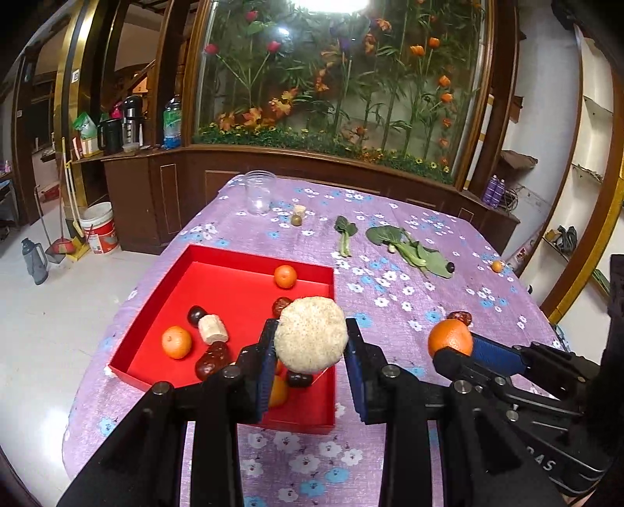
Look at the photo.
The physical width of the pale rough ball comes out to 1.3 in.
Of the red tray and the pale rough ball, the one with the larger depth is the red tray.
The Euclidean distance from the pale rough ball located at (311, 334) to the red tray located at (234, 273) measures 11.4 in.
